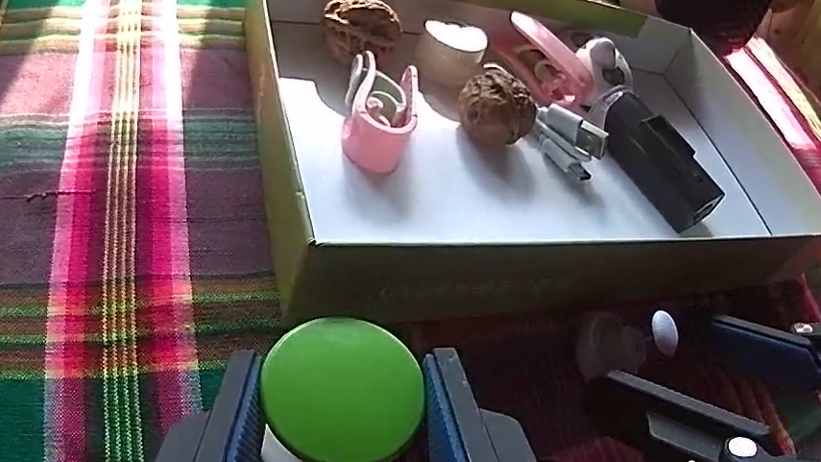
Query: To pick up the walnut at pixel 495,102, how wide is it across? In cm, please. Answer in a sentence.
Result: To fit around the walnut at pixel 495,102, the fingers should spread 2.8 cm.
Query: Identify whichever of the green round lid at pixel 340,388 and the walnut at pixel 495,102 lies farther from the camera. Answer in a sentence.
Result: In terms of distance to the camera, between the green round lid at pixel 340,388 and the walnut at pixel 495,102 the larger belongs to the walnut.
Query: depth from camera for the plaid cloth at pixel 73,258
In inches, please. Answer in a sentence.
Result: Relative to the camera, the plaid cloth at pixel 73,258 sits at a depth of 5.9 in.
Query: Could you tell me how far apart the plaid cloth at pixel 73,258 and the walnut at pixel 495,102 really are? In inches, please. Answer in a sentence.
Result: The distance from the plaid cloth at pixel 73,258 to the walnut at pixel 495,102 is 5.8 in.
